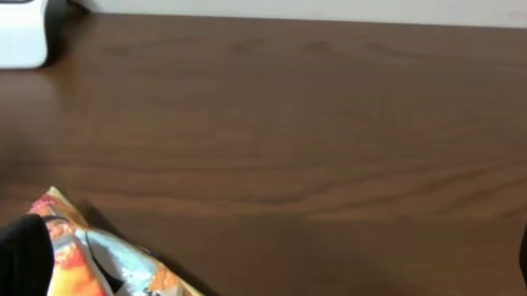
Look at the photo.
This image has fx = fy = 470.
[request] Is the claim 'the white barcode scanner is not on the right side of the photo' correct?
[reply] yes
[request] To move the white barcode scanner away from the middle of the image, do I slide it left or right?
[reply] left
